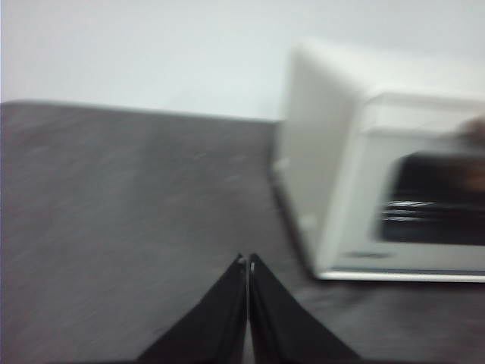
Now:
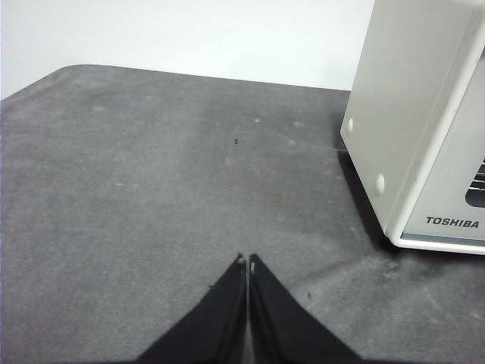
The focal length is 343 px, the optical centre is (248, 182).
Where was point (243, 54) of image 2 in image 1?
[183, 90]
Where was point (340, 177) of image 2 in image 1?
[276, 210]
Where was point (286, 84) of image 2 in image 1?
[225, 116]
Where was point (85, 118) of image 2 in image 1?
[22, 163]
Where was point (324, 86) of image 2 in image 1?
[261, 118]
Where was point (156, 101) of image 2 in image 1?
[97, 140]
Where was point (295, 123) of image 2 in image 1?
[234, 157]
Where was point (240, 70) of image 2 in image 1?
[181, 104]
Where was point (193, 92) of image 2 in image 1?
[135, 128]
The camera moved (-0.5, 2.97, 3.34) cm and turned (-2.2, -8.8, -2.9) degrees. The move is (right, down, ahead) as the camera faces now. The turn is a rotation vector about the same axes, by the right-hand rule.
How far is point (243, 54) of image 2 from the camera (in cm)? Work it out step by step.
Match in image 1: (183, 90)
Lens distortion: small
Corrected for the turn = (183, 90) rotated by (2.2, 8.8, 2.9) degrees = (241, 75)
Parallax in y = 75 - 54 = 21 px
Pixels from centre = 75 - 182 = -107 px
Depth = (focal length · move down - pixels from centre · move ahead) / parallax = (343 · 2.97 - (-107) · 3.34) / 21 = (1018.71 - (-357.38)) / 21 = 1376.09 / 21 = 65.5 cm
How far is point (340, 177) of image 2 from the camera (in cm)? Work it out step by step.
Match in image 1: (276, 210)
Lens distortion: small
Corrected for the turn = (276, 210) rotated by (2.2, 8.8, 2.9) degrees = (329, 200)
Parallax in y = 200 - 177 = 23 px
Pixels from centre = 200 - 182 = 18 px
Depth = (focal length · move down - pixels from centre · move ahead) / parallax = (343 · 2.97 - 18 · 3.34) / 23 = (1018.71 - 60.12) / 23 = 958.59 / 23 = 41.7 cm
